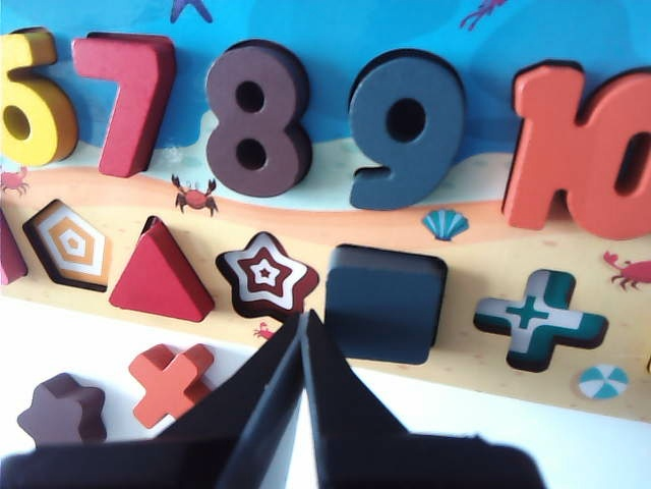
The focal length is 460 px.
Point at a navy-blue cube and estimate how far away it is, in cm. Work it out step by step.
Pixel: (382, 292)
Opposite edges: (326, 297), (438, 313)
Size in the image = √((438 - 326)² + (313 - 297)²) = 113 px
True size ≈ 3.6 cm
Distance = focal length × true size / size in the image = 460 × 3.6 / 113 = 14.7 cm
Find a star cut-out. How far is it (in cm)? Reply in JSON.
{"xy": [277, 295], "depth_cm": 17.5}
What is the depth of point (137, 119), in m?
0.15
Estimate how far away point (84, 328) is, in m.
0.20
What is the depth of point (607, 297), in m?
0.14
